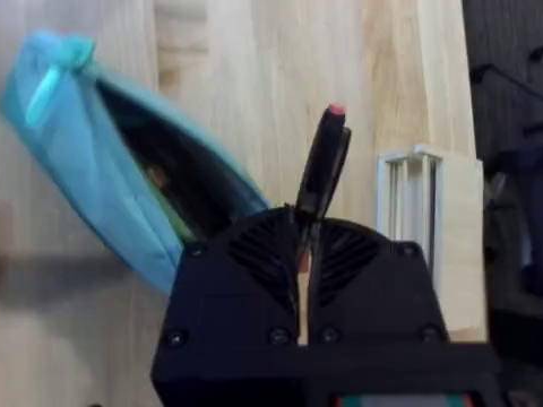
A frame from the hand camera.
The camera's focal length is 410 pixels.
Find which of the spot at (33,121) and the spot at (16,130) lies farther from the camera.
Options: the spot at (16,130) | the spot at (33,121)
the spot at (16,130)

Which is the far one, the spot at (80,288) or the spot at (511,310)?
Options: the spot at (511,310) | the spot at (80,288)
the spot at (511,310)

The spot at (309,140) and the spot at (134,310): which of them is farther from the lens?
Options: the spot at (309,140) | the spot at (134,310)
the spot at (309,140)

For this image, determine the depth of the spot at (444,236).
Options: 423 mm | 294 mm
423 mm

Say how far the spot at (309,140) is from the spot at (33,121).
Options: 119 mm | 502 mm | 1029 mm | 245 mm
245 mm

